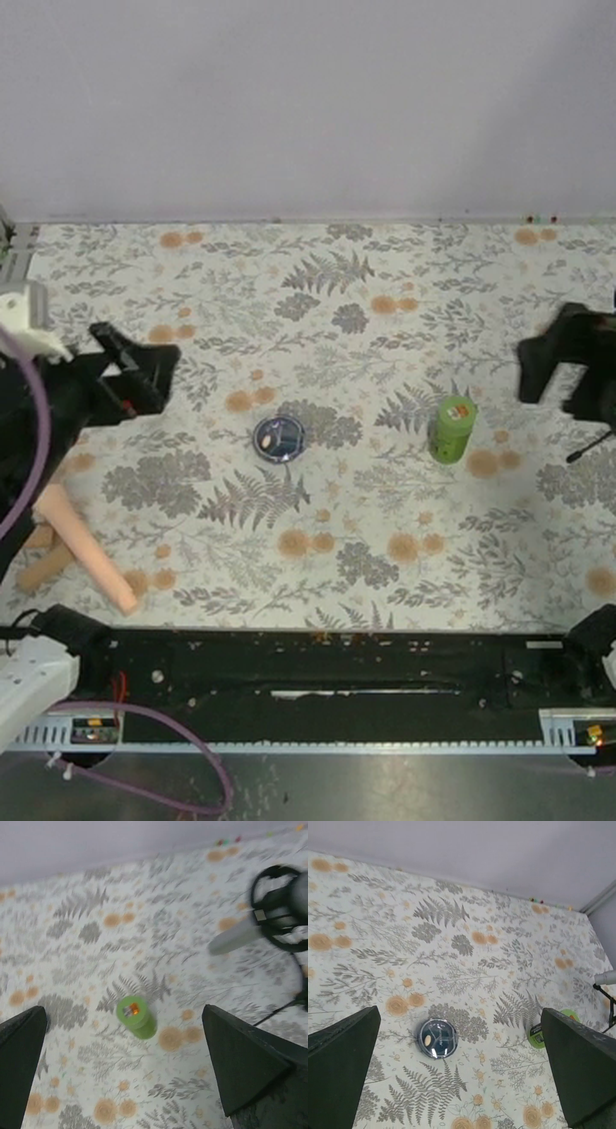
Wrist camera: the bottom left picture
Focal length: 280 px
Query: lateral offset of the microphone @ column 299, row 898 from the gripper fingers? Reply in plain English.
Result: Should be 0.164 metres right.
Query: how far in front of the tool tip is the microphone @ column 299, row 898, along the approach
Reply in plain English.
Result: Approximately 0.140 metres.
